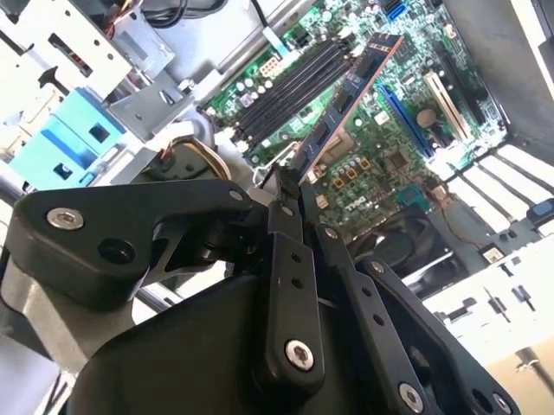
(1) Is the point at (534, 329) more distant from the camera than 87 centimetres?
Solution: Nope.
(2) How do the point at (240, 318) and the point at (248, 78) compare, which is closer to the camera?
Solution: point at (240, 318)
(3) What's the z-distance of the point at (64, 26) from the camera, in cm? A rough figure will do. Number only.
Solution: 20
(4) Camera-to-point at (454, 275) range, in cm? A rough figure will do. Number only.
Solution: 29
(5) For the log: distance between the point at (482, 386) and the point at (534, 329), in cm? A rough figure will do. Number only.
Solution: 61
(6) What distance is the point at (356, 332) from the camera at, in cm? A rough figure will do. Number only.
Solution: 8
